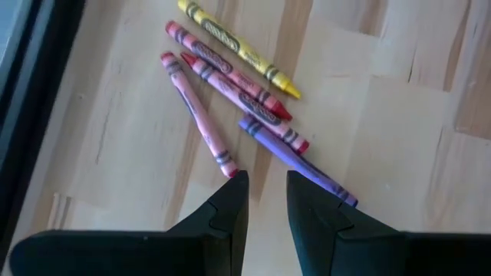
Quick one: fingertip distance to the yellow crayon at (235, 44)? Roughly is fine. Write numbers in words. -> Eighty-four millimetres.
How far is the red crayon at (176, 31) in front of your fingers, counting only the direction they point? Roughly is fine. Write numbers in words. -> Sixty-three millimetres.
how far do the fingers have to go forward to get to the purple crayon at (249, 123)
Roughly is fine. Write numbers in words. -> Thirty-nine millimetres.
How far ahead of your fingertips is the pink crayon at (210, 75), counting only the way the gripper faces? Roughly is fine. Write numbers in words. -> Fifty-one millimetres.
